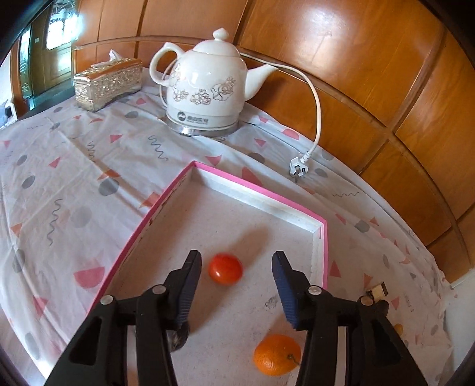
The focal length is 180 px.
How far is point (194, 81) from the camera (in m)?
0.224
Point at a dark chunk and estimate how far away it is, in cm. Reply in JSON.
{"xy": [178, 338], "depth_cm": 9.8}
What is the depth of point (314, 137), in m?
0.354
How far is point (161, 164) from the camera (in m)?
0.234
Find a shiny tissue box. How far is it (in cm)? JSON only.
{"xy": [107, 83], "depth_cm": 26.5}
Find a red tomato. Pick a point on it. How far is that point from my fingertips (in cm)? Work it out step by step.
Where the fingertips would meet: at (235, 254), depth: about 13.1 cm
Red tomato: at (225, 269), depth: about 14.8 cm
Forward = object depth - fingertip depth = 14.8 - 13.1 = 1.7 cm
Right of the fingertips: about -0.9 cm
Down from the fingertips: about 1.8 cm
Straight-line distance = sqrt(forward^2 + right^2 + down^2) = sqrt(1.7^2 + (-0.9)^2 + 1.8^2) = 2.6 cm
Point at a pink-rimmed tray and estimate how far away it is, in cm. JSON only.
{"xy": [261, 190], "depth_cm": 21.4}
